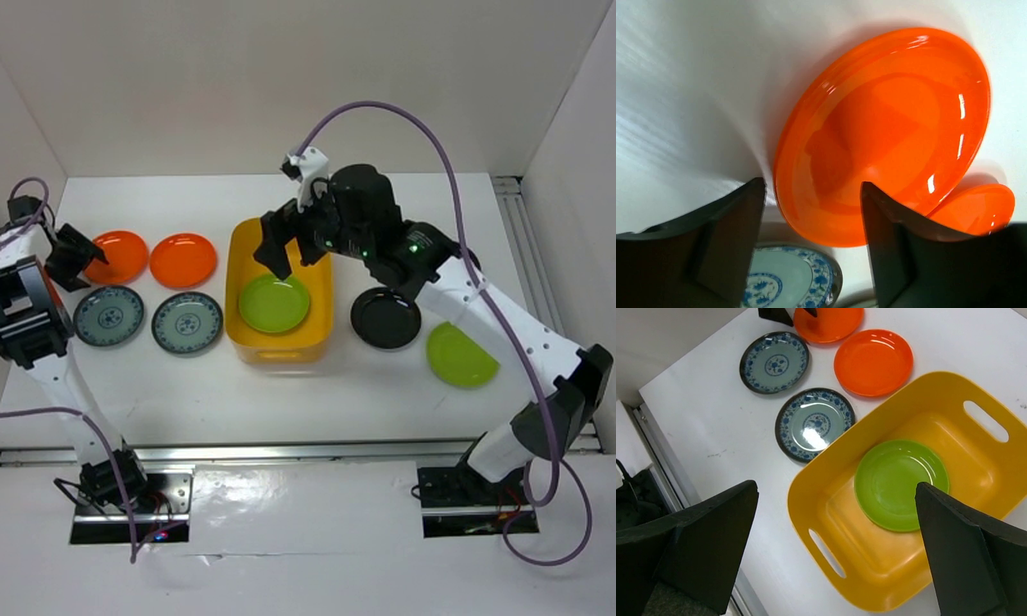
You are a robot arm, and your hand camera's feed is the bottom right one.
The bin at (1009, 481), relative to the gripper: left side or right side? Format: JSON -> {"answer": "right"}
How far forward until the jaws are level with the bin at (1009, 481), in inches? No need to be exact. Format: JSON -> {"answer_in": 6}
